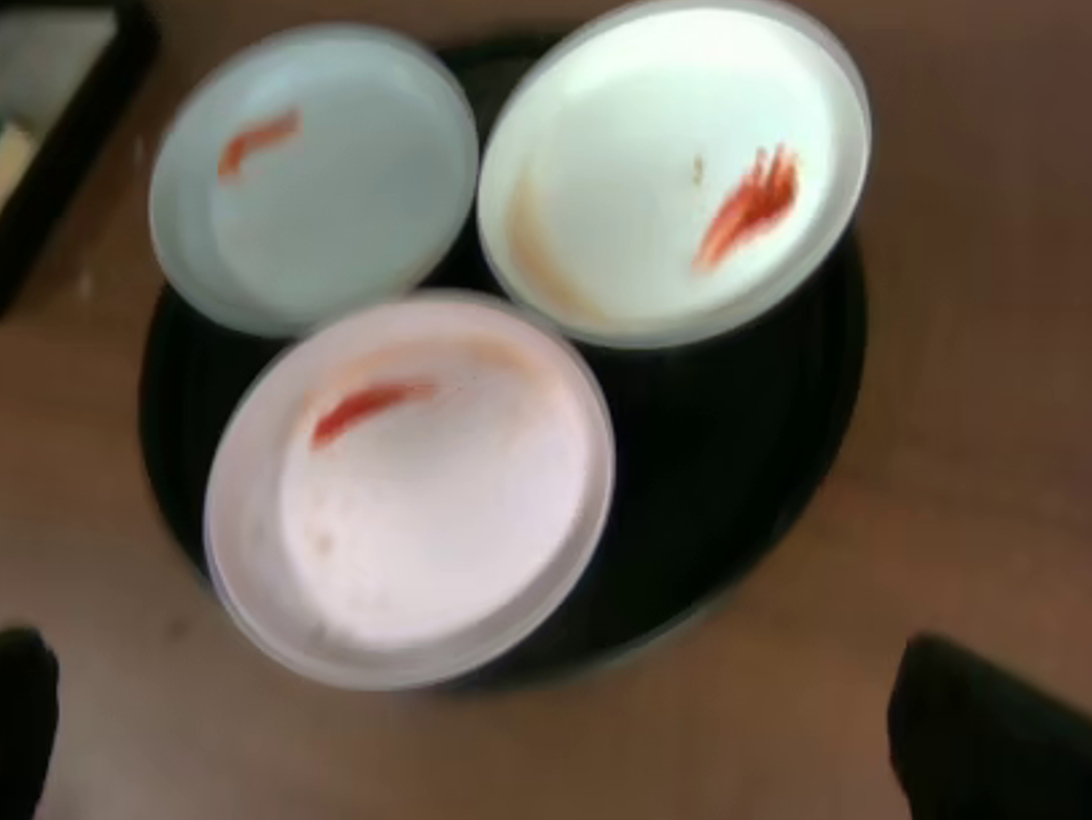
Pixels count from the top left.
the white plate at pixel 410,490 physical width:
18.6 cm
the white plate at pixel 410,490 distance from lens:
40.6 cm
